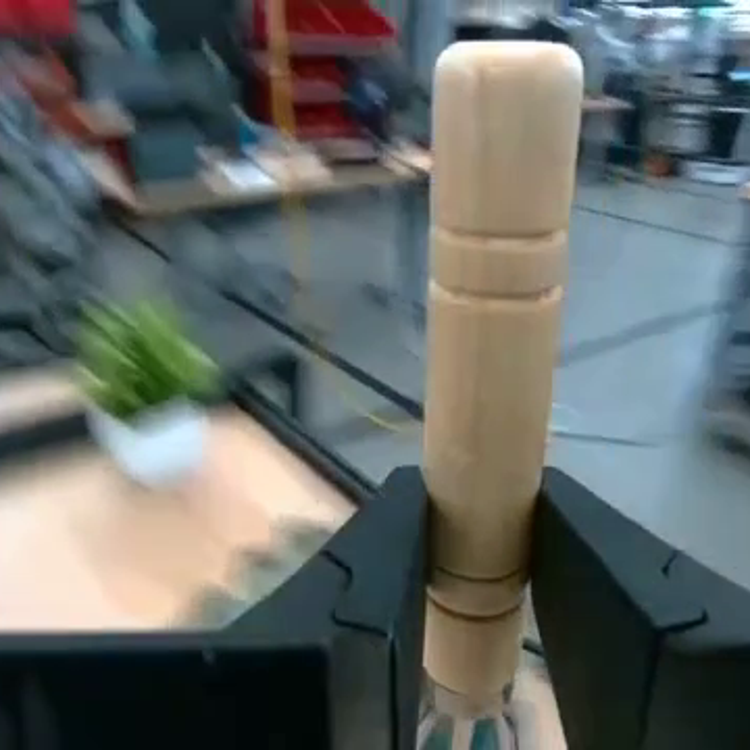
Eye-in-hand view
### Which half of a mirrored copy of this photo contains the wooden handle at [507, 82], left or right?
left

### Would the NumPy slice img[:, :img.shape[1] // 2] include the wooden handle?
no

